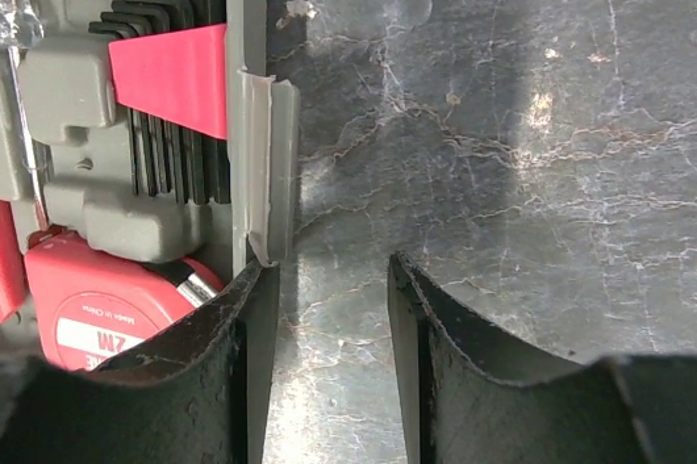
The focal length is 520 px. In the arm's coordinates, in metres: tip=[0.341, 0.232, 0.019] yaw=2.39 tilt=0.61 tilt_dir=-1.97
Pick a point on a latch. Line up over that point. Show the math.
Latch: pixel (266, 167)
Where the gripper would land: (338, 253)
Gap right in the image ≈ -0.012 m
Gap up in the image ≈ 0.033 m
Image right, in the arm's axes = (cos(yaw), sin(yaw)) = (cos(2.39), sin(2.39)) = (-0.731, 0.683)
Image up, in the arm's axes = (-sin(yaw), cos(yaw)) = (-0.683, -0.731)
Move = gap right · image right + gap up · image up = -0.012 · (-0.731, 0.683) + 0.033 · (-0.683, -0.731) = (-0.014, -0.032) m
Goal = tip + move = (0.341, 0.232) + (-0.014, -0.032) = (0.327, 0.200) m
Length of the move = √((-0.014)² + (-0.032)²) = 0.035 m
Lined up already (within 0.02 m)? 0.035 ≥ 0.02, so no
